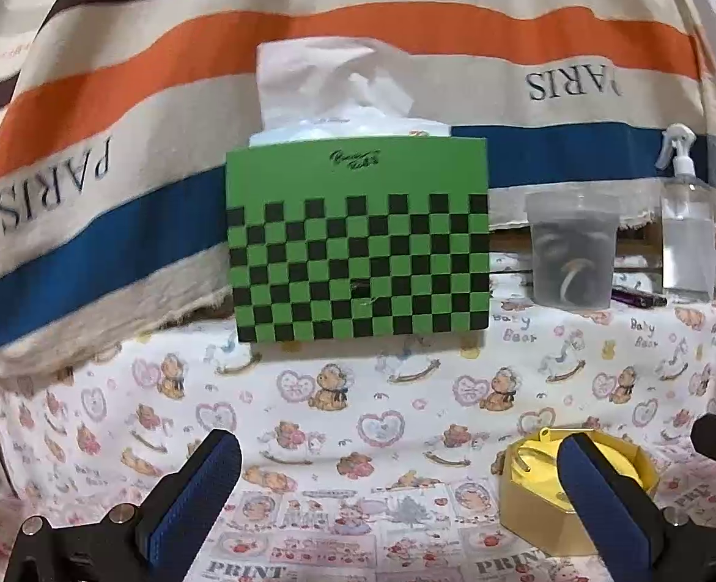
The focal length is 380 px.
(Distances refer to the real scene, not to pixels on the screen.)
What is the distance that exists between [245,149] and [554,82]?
32.4 cm

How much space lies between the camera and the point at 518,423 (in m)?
0.27

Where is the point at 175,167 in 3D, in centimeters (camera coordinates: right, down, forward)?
(-14.5, -9.9, 26.1)

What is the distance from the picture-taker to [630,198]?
1.044ft

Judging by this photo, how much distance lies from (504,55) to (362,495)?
44.6 cm

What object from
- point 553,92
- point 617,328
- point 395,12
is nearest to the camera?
point 617,328

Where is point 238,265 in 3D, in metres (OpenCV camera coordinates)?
(-0.078, -0.017, 0.238)

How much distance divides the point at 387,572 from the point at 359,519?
0.06 m

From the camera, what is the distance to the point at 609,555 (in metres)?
0.06

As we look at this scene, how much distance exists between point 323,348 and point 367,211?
101mm

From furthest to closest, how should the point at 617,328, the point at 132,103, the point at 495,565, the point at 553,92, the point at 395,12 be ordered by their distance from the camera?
1. the point at 553,92
2. the point at 395,12
3. the point at 617,328
4. the point at 132,103
5. the point at 495,565

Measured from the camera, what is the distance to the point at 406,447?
27.5cm

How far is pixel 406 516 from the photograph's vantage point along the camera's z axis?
9.49 inches

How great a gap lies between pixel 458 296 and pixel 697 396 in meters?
0.31

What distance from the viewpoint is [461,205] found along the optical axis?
0.763ft

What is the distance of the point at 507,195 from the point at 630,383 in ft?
0.73

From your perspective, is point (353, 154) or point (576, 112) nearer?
point (353, 154)

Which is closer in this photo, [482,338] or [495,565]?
[495,565]

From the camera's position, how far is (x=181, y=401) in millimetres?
272

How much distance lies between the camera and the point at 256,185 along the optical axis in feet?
0.75

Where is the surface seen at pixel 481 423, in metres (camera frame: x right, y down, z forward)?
(0.097, 0.105, 0.273)

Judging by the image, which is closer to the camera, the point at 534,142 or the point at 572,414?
the point at 572,414

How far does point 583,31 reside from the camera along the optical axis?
0.28 m
